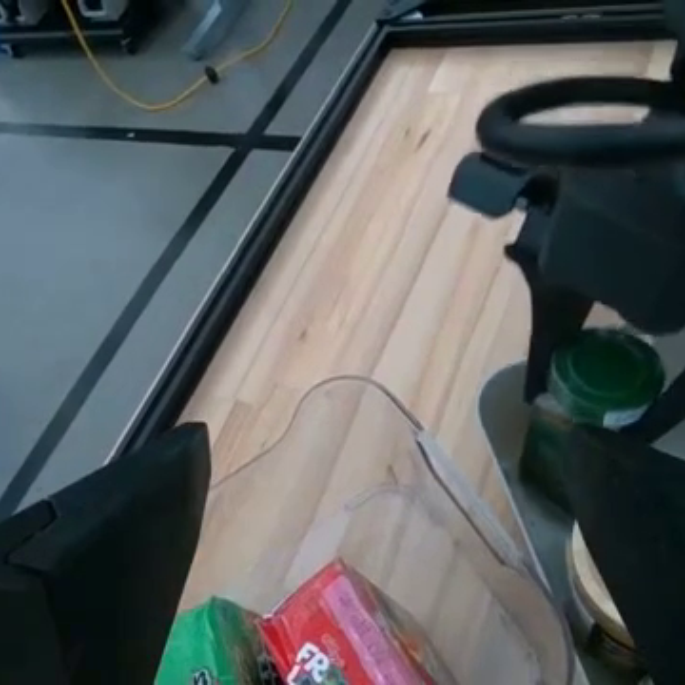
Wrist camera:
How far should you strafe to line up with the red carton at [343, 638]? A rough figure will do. Left: 7 millimetres.
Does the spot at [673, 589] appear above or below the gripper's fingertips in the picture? Below.
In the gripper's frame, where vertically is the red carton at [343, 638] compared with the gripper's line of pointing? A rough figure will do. Down: 116 millimetres.
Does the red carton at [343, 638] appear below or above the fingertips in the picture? Below.
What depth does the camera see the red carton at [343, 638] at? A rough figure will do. 218 millimetres.
